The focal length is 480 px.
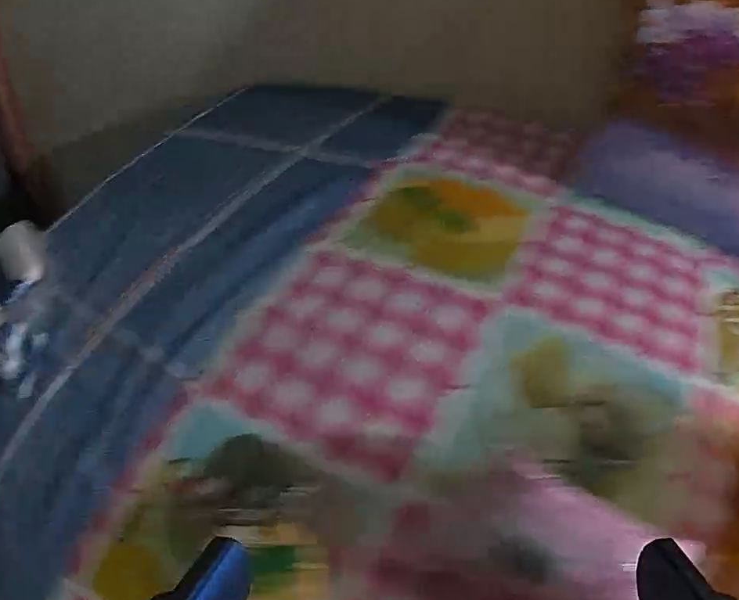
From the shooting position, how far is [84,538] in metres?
0.20

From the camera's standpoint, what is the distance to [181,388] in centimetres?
25.3

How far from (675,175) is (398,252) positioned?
0.705ft

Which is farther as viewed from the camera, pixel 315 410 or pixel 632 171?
pixel 632 171

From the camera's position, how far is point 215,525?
0.20 meters

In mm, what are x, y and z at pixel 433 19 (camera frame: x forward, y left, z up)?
(430, -51, 291)

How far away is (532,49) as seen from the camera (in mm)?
398

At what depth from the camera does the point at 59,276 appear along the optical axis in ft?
1.14

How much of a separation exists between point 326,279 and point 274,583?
18.5 centimetres

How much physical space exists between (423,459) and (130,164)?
0.45 metres

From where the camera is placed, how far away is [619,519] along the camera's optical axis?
14.8 centimetres

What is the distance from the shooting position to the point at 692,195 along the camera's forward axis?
0.977ft

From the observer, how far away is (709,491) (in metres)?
0.18

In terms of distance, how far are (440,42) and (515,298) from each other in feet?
1.04

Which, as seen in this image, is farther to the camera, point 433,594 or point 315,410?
point 315,410

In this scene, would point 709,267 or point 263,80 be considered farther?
point 263,80

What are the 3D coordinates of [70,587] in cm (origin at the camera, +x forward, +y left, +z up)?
(17.6, 15.9, -13.0)

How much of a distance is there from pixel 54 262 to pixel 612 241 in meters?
0.45

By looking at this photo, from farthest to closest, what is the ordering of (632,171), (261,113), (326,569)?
(261,113), (632,171), (326,569)

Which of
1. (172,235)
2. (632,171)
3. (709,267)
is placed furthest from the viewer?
(172,235)

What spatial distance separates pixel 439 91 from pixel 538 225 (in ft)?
0.78

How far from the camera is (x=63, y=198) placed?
43.05 inches

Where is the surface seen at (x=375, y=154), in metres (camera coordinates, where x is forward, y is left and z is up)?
(0.406, -0.002, 0.127)
